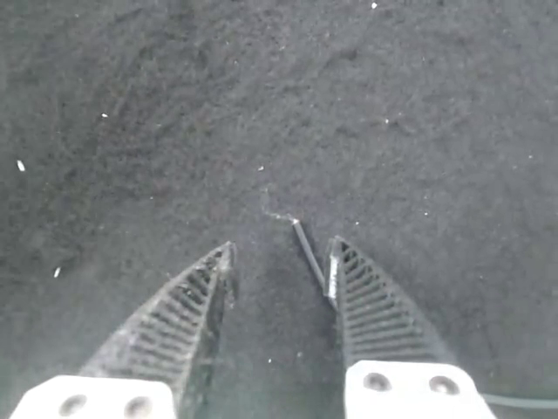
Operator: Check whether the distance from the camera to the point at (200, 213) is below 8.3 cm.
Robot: no
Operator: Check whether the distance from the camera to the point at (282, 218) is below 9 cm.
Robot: no
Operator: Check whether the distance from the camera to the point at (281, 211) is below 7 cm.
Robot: no
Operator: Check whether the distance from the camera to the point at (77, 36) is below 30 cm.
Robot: yes
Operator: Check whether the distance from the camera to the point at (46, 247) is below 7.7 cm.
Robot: no
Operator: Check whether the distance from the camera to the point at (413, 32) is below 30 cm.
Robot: yes
